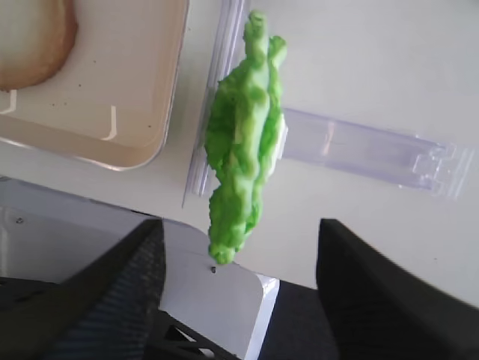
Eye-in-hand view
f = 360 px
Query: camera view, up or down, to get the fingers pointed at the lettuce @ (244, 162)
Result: Up
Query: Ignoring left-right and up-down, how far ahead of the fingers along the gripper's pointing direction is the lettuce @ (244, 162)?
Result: Roughly 1.8 centimeters
